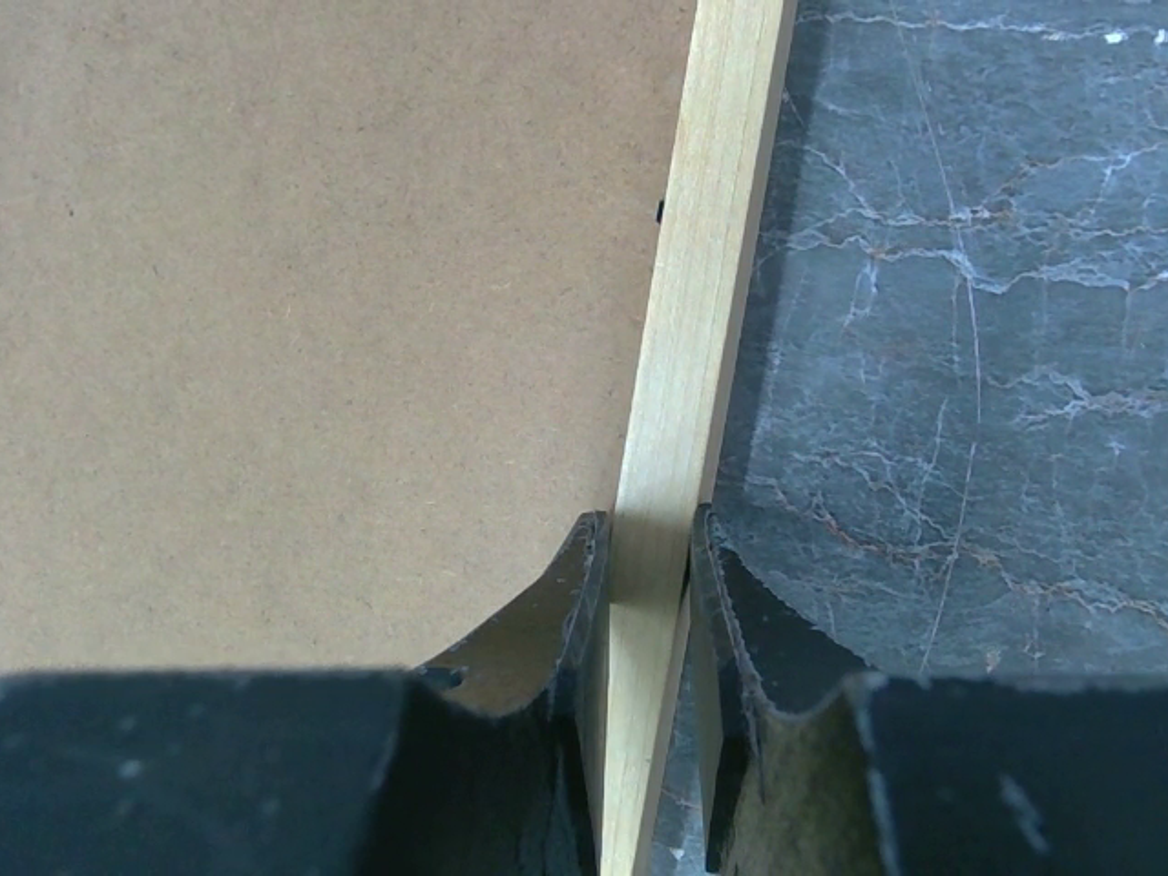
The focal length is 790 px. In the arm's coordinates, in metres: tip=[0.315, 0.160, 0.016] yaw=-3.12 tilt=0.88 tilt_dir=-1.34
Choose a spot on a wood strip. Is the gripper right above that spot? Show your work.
Wood strip: at (732, 83)
Going straight down, the gripper lands at: (653, 529)
Gap right in the image ~ 0.015 m
Gap up in the image ~ 0.080 m
Image right, in the arm's axes = (cos(yaw), sin(yaw)) = (cos(-3.12), sin(-3.12)) = (-1.000, -0.022)
Image up, in the arm's axes = (-sin(yaw), cos(yaw)) = (0.022, -1.000)
Move = gap right * image right + gap up * image up = 0.015 * (-1.000, -0.022) + 0.080 * (0.022, -1.000) = (-0.013, -0.080) m
Goal = tip + move = (0.315, 0.160) + (-0.013, -0.080) = (0.302, 0.080) m
Length of the move = sqrt((-0.013)**2 + (-0.080)**2) = 0.081 m
Lined up (within 0.02 m)? 0.081 >= 0.02, so no
